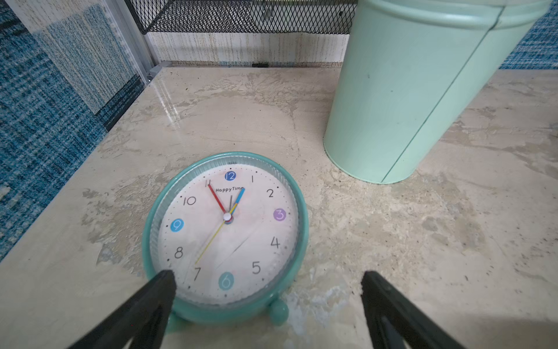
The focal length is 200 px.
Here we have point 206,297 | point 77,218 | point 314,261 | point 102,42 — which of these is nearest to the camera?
point 206,297

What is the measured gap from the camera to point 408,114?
141 mm

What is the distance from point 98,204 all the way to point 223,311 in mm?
174

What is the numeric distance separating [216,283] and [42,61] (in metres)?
0.367

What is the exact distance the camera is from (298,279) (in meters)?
0.150

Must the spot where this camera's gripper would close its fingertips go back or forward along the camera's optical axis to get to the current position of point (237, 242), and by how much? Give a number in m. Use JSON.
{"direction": "forward", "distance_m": 0.038}

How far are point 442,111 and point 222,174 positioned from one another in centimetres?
17.3

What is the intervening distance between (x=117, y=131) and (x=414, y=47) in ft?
1.063

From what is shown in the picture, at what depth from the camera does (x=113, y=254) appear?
0.165 metres

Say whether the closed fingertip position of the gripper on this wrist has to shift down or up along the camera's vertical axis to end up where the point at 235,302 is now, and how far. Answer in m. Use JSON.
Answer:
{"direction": "down", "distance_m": 0.021}

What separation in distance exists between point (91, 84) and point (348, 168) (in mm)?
418

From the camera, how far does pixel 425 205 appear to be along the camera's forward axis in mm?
182

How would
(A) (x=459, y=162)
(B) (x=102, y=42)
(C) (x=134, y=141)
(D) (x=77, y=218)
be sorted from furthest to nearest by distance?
(B) (x=102, y=42), (C) (x=134, y=141), (A) (x=459, y=162), (D) (x=77, y=218)

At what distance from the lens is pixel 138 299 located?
7.1 cm

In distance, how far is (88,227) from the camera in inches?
7.10

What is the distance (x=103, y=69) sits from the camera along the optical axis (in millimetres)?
341

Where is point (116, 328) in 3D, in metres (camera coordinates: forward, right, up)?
(0.060, -0.047, -0.046)

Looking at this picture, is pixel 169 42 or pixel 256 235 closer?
pixel 256 235

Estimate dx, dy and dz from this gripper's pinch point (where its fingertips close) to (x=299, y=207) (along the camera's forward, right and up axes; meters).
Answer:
(0.054, 0.022, 0.023)

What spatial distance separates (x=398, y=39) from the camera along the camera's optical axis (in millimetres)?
118

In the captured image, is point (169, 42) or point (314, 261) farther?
point (169, 42)

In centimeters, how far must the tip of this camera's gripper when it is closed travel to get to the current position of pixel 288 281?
2.9

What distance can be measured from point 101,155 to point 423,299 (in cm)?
34.4

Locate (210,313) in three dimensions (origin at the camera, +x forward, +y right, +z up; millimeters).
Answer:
(109, -33, -76)

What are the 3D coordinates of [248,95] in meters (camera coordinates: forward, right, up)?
(0.304, -0.034, 0.108)

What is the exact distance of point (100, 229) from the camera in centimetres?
17.9
